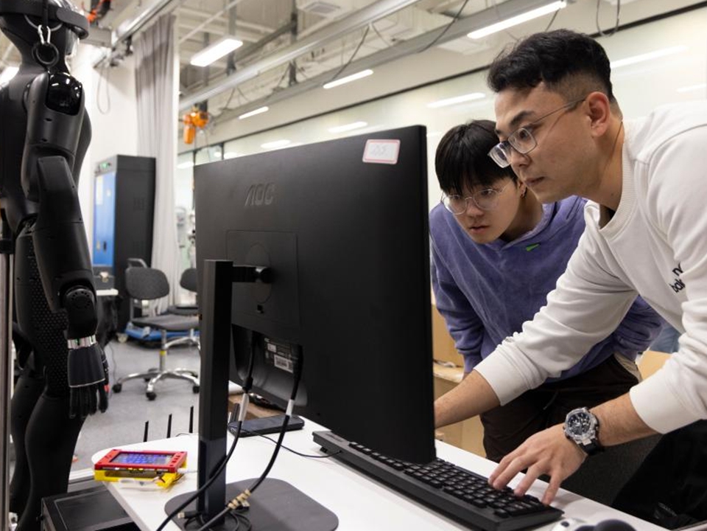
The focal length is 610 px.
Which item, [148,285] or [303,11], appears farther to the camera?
[303,11]

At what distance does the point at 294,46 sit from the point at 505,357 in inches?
209

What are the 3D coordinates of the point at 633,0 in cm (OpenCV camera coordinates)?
(210, -198, 457)

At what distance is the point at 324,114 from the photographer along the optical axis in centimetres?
797

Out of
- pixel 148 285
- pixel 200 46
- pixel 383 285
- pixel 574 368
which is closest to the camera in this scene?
pixel 383 285

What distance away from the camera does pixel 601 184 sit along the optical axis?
1.06 m

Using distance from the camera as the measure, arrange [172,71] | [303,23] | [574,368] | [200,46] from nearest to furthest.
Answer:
1. [574,368]
2. [172,71]
3. [303,23]
4. [200,46]

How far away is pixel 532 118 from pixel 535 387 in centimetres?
62

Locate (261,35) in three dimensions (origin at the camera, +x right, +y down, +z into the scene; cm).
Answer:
(-107, -269, 709)

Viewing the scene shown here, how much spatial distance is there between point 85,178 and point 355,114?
10.5 feet

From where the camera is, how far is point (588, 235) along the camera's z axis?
1.15 metres

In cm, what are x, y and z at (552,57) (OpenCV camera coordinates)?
(34, -36, 104)

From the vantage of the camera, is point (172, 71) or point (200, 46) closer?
point (172, 71)

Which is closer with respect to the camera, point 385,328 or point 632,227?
point 385,328

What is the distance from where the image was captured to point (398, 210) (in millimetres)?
641

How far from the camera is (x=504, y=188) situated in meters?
1.39

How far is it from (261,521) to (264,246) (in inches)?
15.2

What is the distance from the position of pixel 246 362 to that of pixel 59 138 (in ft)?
2.95

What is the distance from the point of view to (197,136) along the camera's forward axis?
37.2 feet

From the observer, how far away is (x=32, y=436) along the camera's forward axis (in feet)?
5.35

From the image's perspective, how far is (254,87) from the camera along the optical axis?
29.2 feet

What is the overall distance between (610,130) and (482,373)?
516 mm

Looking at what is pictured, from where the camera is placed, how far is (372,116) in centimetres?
724
